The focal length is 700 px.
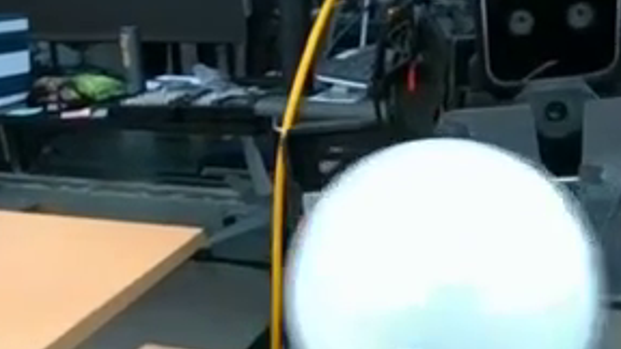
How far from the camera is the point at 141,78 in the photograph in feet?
7.56

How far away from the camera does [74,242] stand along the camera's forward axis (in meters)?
1.09

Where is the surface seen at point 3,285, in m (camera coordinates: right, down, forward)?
(-0.406, 0.148, 0.929)

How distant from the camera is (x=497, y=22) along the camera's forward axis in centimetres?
22.3

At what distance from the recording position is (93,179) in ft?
11.87

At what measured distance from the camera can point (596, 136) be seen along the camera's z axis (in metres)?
0.20

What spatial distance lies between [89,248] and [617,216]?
0.96 m

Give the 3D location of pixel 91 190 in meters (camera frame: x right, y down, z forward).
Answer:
(-1.044, 0.086, 3.410)

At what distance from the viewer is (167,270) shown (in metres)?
1.02

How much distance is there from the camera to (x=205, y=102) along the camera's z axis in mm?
2061

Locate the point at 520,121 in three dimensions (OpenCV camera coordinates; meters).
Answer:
(0.063, -0.015, 0.208)

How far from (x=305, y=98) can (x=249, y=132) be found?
1028 millimetres

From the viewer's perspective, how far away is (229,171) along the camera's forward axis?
317.2 cm

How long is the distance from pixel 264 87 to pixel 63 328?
1.50 meters

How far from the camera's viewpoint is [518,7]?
0.22 m

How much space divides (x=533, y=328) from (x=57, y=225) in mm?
1123

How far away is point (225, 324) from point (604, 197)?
2.30m
